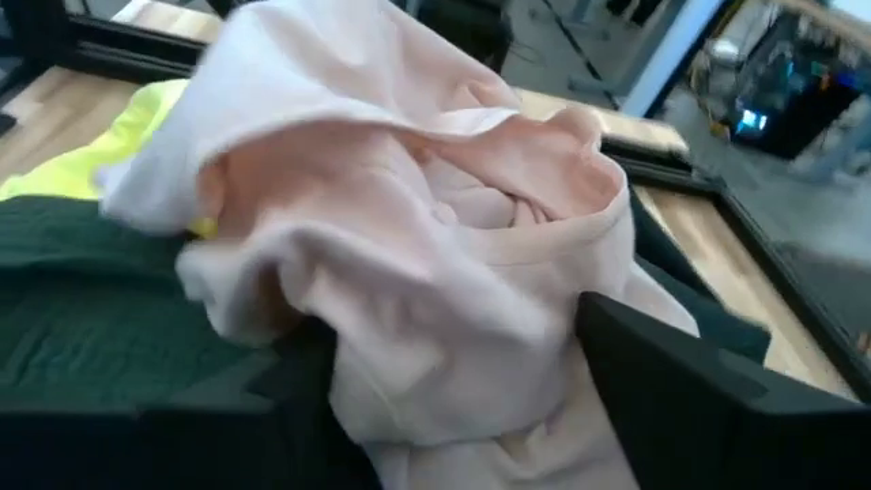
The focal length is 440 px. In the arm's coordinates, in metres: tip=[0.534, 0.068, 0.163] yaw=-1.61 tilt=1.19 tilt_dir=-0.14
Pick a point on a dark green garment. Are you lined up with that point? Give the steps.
Dark green garment: at (110, 342)
Spot straight below the gripper: (475, 321)
Offset right in the image ≈ -0.093 m
Offset up in the image ≈ 0.003 m
Image right, in the arm's axes = (cos(yaw), sin(yaw)) = (cos(-1.61), sin(-1.61)) = (-0.039, -0.999)
Image up, in the arm's axes = (-sin(yaw), cos(yaw)) = (0.999, -0.039)
Move = offset right × image right + offset up × image up = -0.093 × (-0.039, -0.999) + 0.003 × (0.999, -0.039) = (0.007, 0.093) m
Target = tip + move = (0.534, 0.068) + (0.007, 0.093) = (0.541, 0.161) m
Length of the move = √(0.007² + 0.093²) = 0.093 m
Lined up (within 0.02 m)? 0.093 ≥ 0.02, so no
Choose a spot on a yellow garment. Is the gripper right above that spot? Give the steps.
Yellow garment: at (61, 177)
Spot straight below the gripper: (475, 321)
Offset right in the image ≈ -0.209 m
Offset up in the image ≈ 0.151 m
Image right, in the arm's axes = (cos(yaw), sin(yaw)) = (cos(-1.61), sin(-1.61)) = (-0.039, -0.999)
Image up, in the arm's axes = (-sin(yaw), cos(yaw)) = (0.999, -0.039)
Move = offset right × image right + offset up × image up = -0.209 × (-0.039, -0.999) + 0.151 × (0.999, -0.039) = (0.159, 0.203) m
Target = tip + move = (0.534, 0.068) + (0.159, 0.203) = (0.693, 0.271) m
Length of the move = √(0.159² + 0.203²) = 0.258 m
Lined up (within 0.02 m)? 0.258 ≥ 0.02, so no
